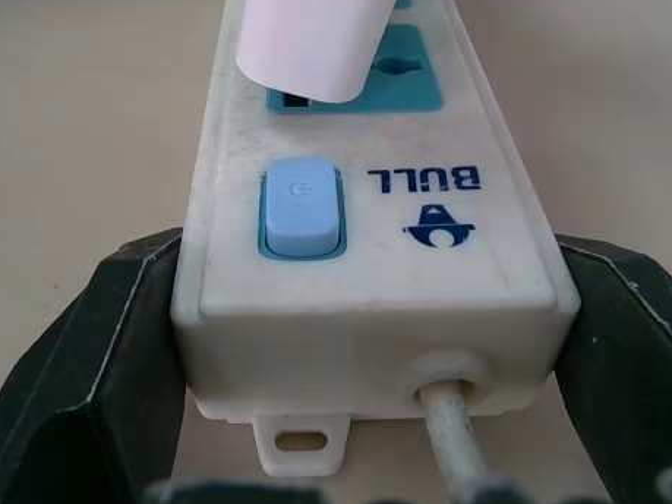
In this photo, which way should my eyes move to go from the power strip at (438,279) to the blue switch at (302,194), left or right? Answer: left
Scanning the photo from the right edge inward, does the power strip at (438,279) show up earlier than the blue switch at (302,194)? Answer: yes
